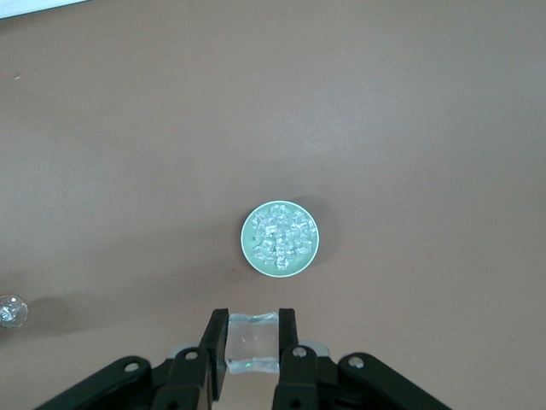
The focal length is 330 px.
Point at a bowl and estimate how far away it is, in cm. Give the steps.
Location: (281, 239)
Endpoints: (241, 239), (319, 239)
Apparent size = 319 - 241 = 78 px
Real size ≈ 13.6 cm
Depth = focal length · real size / apparent size = 330 · 13.6 / 78 = 57.5 cm
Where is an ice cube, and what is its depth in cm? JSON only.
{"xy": [250, 343], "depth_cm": 14.5}
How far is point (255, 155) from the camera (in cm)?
60.5
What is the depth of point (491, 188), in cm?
60.1
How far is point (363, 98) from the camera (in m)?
0.59
